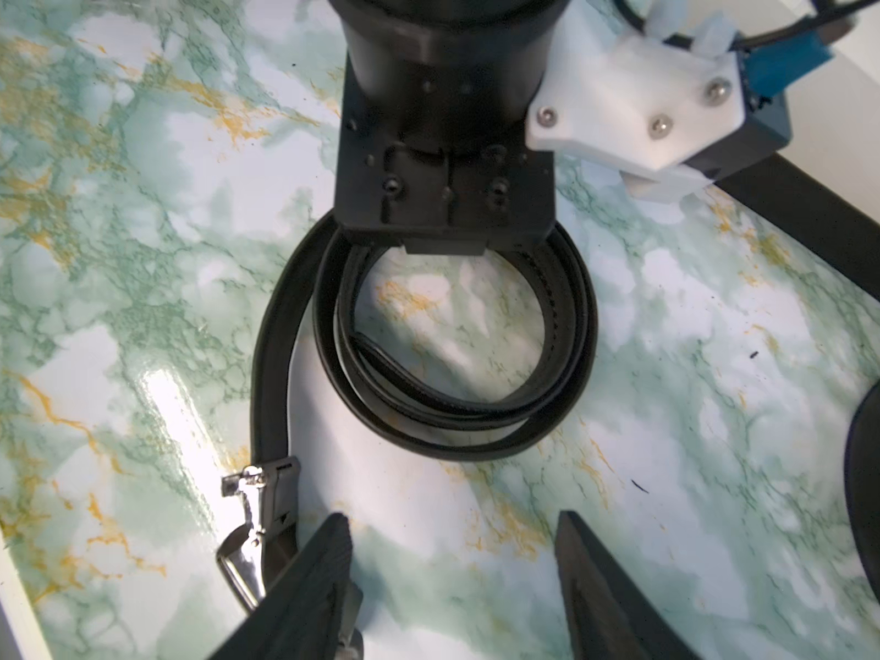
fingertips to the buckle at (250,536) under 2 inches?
no
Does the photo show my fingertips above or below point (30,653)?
above
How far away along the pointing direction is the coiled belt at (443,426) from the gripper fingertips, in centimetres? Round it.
7
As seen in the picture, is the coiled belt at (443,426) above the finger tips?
yes
